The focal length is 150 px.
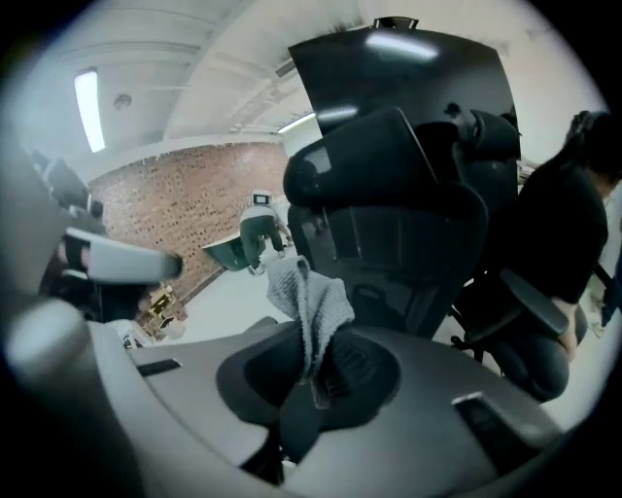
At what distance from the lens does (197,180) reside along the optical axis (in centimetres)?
226.0

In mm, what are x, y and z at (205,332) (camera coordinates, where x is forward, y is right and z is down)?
(1374, -1262, 1009)

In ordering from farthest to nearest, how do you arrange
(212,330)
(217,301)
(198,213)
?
(198,213)
(217,301)
(212,330)

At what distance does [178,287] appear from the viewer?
1917 millimetres

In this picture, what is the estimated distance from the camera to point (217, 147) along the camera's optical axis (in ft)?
8.320

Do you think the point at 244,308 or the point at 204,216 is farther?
the point at 204,216

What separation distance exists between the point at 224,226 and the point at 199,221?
20.30 inches

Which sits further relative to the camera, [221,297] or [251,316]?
[221,297]

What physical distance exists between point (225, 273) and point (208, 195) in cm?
156.5

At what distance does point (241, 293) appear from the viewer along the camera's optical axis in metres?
1.893

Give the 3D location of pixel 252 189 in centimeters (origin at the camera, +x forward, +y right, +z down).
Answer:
(331.0, -146.1, -141.8)

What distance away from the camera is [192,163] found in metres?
2.149

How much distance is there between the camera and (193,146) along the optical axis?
211.6 cm

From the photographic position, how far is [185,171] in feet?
6.706

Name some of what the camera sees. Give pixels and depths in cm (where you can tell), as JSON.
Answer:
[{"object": "black mesh-backed office chair", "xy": [389, 210]}, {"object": "grey knitted cloth", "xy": [309, 305]}, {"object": "red brick wall", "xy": [185, 204], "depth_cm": 208.6}]

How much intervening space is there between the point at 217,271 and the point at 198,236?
0.742 meters

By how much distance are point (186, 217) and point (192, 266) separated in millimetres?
870

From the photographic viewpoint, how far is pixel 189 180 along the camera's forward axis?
211.7cm
